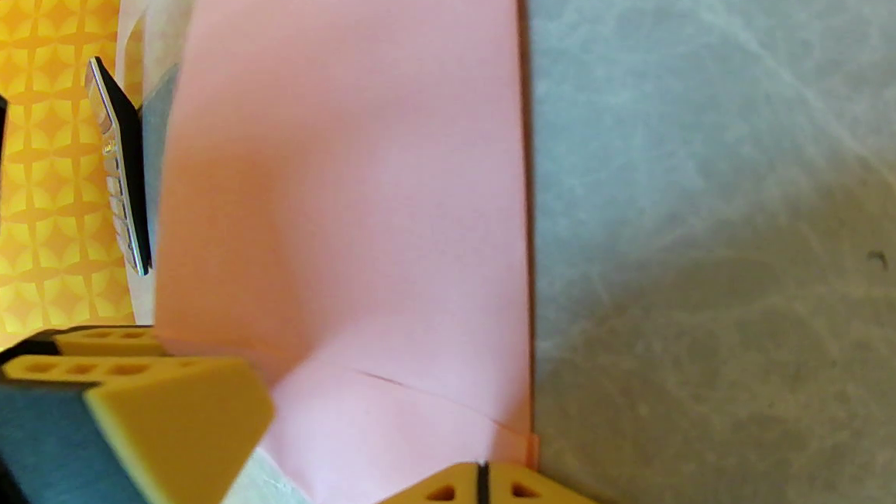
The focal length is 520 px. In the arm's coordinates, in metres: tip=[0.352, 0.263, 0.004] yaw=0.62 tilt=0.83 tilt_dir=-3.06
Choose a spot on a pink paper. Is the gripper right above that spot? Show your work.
Pink paper: pixel (344, 242)
Spot straight below the gripper: (496, 464)
Error right in the picture: about -0.035 m
Error up in the picture: about 0.041 m
Picture right, in the arm's axes = (cos(yaw), sin(yaw)) = (cos(0.62), sin(0.62)) = (0.814, 0.581)
Picture up, in the arm's axes = (-sin(yaw), cos(yaw)) = (-0.581, 0.814)
Move = error right * picture right + error up * picture up = -0.035 * (0.814, 0.581) + 0.041 * (-0.581, 0.814) = (-0.052, 0.013) m
Goal = tip + move = (0.352, 0.263) + (-0.052, 0.013) = (0.300, 0.276) m
Length of the move = sqrt((-0.052)^2 + 0.013^2) = 0.054 m
Lined up (within 0.02 m)? 0.054 >= 0.02, so no
